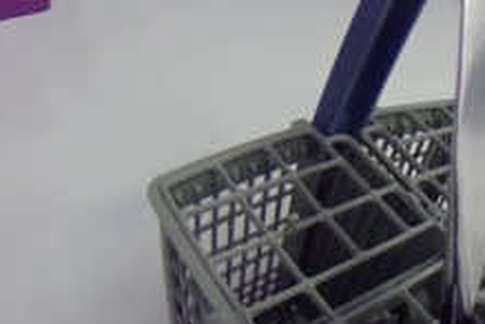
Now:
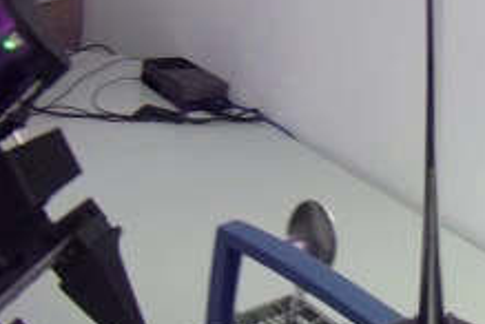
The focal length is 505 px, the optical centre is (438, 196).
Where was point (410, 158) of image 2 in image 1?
out of view
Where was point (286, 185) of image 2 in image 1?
hidden
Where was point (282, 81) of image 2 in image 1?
out of view
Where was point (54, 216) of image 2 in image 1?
[95, 2]
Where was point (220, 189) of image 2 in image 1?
out of view
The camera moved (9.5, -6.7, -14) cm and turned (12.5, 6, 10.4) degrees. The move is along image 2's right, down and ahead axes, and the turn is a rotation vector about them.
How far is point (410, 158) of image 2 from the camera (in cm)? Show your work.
In image 1: out of view, so can't triangulate
Estimated depth: about 82.2 cm
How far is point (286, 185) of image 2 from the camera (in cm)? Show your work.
In image 1: hidden, so can't triangulate
Estimated depth: about 78.6 cm
